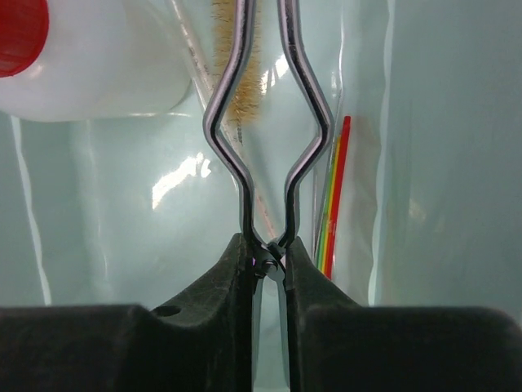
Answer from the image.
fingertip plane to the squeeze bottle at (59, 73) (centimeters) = 1.3
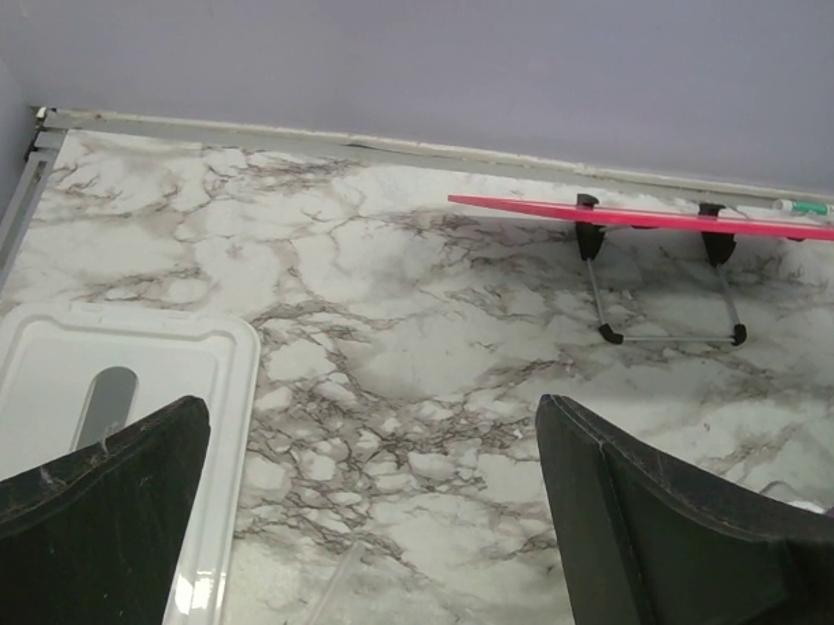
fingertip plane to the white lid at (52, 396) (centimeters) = 18.0
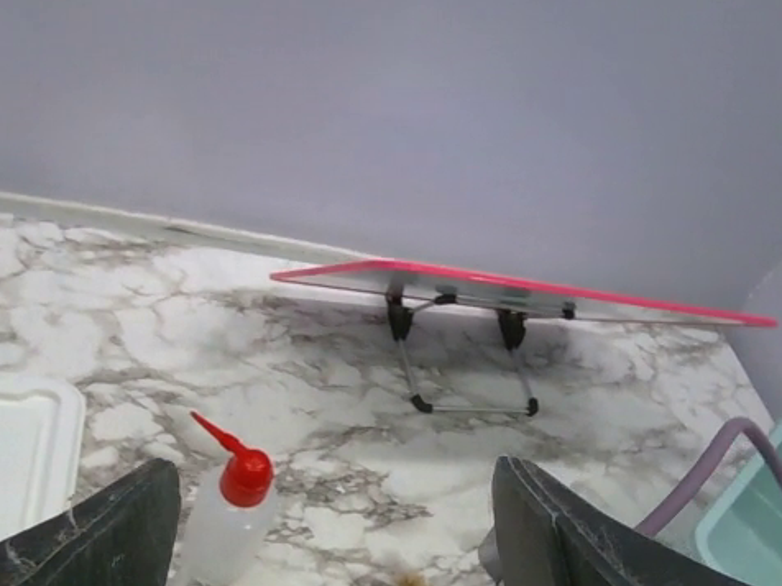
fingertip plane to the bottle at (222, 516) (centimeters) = 16.5
